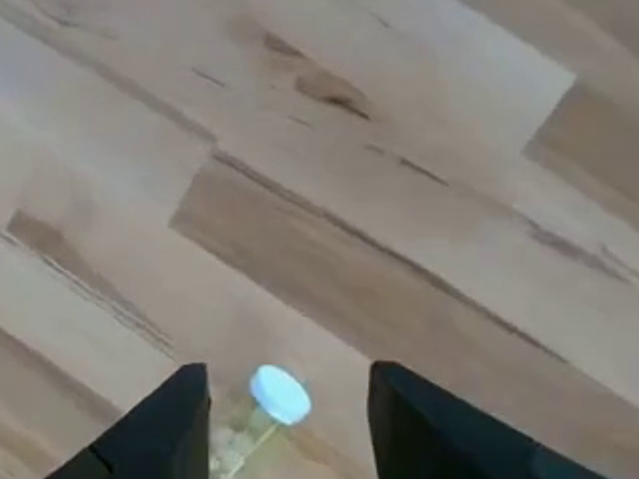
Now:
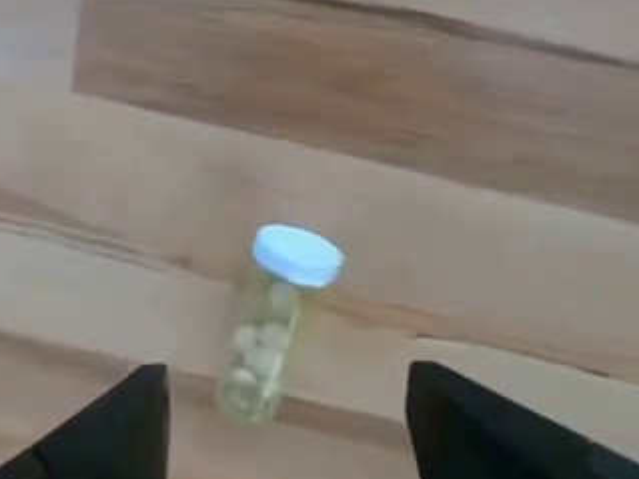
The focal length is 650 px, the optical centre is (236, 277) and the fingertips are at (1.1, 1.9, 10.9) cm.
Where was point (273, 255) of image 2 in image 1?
[262, 388]
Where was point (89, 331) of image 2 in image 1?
[110, 386]
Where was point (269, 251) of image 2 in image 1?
[261, 383]
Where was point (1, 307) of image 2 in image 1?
[55, 345]
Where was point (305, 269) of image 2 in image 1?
[281, 407]
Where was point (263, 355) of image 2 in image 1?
[230, 453]
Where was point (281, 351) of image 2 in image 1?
[244, 455]
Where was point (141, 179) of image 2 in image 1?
[191, 299]
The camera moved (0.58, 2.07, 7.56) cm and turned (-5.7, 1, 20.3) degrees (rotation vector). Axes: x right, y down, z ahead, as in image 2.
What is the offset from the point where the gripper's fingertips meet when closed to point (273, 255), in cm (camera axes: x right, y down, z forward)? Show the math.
In image 1: (262, 388)
Lens distortion: small
Corrected for the turn = (262, 388) rotated by (5.7, -1, -20.3) degrees = (276, 310)
Parallax in y = 310 - 255 = 55 px
Pixels from centre = 310 - 277 = 33 px
Depth = (focal length * move down - pixels from centre * move ahead) / parallax = (650 * 2.07 - 33 * 7.56) / 55 = (1345.5 - 249.48) / 55 = 1096.02 / 55 = 19.9 cm
Right of the camera = (x - centre x) * depth / focal length = (273 - 236) * 19.9 / 650 = 1.1 cm
Down from the camera = (y - centre y) * depth / focal length = (255 - 277) * 19.9 / 650 = -0.7 cm
Offset = (right, down, depth) - fingertips = (1.1, -0.7, 19.9) - (1.1, 1.9, 10.9) = (0.0, -2.6, 9.0) cm
Between the fingers? no
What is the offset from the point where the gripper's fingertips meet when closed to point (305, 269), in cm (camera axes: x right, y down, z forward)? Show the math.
In image 1: (281, 407)
Lens distortion: small
Corrected for the turn = (281, 407) rotated by (5.7, -1, -20.3) degrees = (300, 321)
Parallax in y = 321 - 269 = 52 px
Pixels from centre = 321 - 277 = 44 px
Depth = (focal length * move down - pixels from centre * move ahead) / parallax = (650 * 2.07 - 44 * 7.56) / 52 = (1345.5 - 332.64) / 52 = 1012.86 / 52 = 19.5 cm
Right of the camera = (x - centre x) * depth / focal length = (305 - 236) * 19.5 / 650 = 2.1 cm
Down from the camera = (y - centre y) * depth / focal length = (269 - 277) * 19.5 / 650 = -0.2 cm
Offset = (right, down, depth) - fingertips = (2.1, -0.2, 19.5) - (1.1, 1.9, 10.9) = (1.0, -2.1, 8.6) cm
Between the fingers? no
